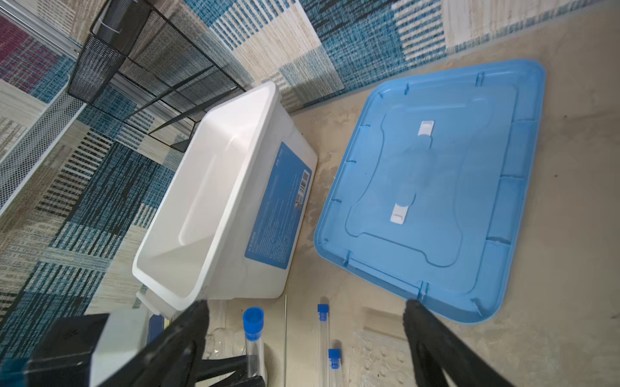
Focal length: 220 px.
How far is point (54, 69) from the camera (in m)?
0.602
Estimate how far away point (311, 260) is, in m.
0.377
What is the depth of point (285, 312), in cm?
36.3
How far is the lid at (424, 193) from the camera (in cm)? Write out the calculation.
Physical size ~ 33.7 cm
Opposite edges: (402, 296), (452, 70)
Size in the image = sqrt((452 - 402)**2 + (296 - 70)**2) = 231 px
Distance from the camera = focal length * physical size / size in the image = 220 * 33.7 / 231 = 32.1 cm
